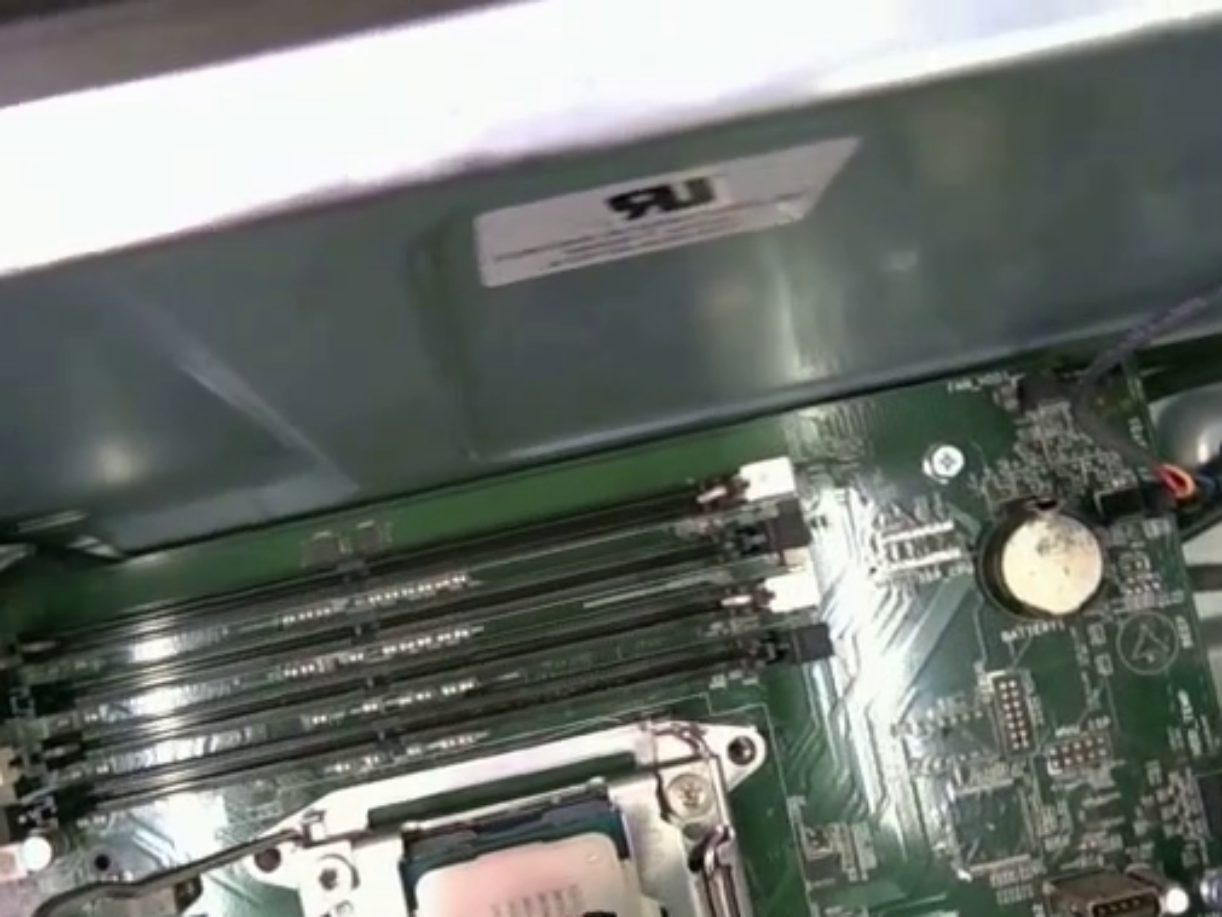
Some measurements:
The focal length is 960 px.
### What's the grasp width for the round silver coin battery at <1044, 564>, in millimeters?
About 22 mm.

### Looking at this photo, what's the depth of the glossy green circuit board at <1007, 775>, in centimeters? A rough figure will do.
Somewhere near 19 cm.

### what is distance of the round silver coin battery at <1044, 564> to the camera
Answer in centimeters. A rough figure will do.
Somewhere near 18 cm.

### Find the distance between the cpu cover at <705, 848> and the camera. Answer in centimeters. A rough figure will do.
Approximately 18 cm.

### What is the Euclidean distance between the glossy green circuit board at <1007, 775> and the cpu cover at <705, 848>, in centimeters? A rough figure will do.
Roughly 6 cm in a straight line.

